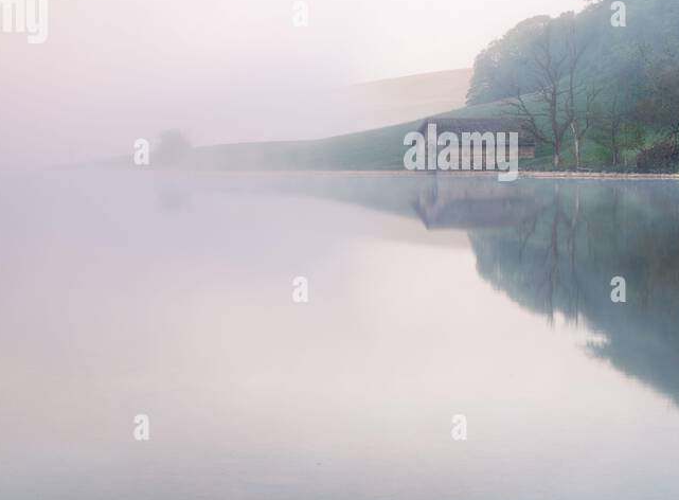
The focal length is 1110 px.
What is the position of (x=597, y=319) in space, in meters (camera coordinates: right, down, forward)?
(4.40, 1.19, 18.63)

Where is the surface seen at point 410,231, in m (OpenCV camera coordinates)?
(2.68, -0.70, 41.62)

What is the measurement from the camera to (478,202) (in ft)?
212

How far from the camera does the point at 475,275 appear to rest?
26167 mm

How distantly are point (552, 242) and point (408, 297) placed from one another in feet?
41.5

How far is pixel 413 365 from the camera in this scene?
1528 centimetres

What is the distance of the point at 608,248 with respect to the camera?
102 ft

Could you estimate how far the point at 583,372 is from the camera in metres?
14.2

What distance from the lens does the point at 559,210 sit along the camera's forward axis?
53146mm

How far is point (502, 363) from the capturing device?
49.5 ft

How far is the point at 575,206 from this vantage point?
57.3 meters

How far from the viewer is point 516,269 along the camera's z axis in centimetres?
2698

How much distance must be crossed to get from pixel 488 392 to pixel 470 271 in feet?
45.9

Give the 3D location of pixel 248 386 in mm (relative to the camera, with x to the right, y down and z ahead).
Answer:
(-1112, 1689, 14103)
